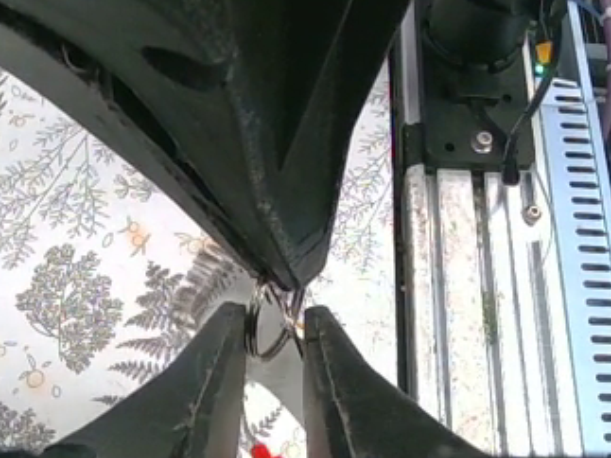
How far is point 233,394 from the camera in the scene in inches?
4.54

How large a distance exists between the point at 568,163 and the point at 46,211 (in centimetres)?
32.7

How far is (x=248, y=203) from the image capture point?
0.109 meters

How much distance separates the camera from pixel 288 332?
0.144 m

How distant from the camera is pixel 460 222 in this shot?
0.452 meters

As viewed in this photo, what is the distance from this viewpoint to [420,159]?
0.467 meters

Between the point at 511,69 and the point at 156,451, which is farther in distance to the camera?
the point at 511,69

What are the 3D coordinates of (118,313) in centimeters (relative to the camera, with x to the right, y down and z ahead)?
(-10.5, 4.7, 41.0)

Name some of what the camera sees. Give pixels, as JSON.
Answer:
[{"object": "keyring", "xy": [279, 330]}]

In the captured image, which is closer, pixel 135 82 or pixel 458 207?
pixel 135 82

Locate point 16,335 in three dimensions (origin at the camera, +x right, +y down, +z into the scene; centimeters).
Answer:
(-16.0, 5.9, 40.0)

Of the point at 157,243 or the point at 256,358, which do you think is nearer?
the point at 256,358

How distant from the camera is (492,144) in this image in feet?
1.531

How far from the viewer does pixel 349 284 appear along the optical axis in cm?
43.0

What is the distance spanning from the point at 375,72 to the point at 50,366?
325 mm

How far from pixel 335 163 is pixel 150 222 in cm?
31.9

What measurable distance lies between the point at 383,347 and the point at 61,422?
0.587 feet

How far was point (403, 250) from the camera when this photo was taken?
450 mm
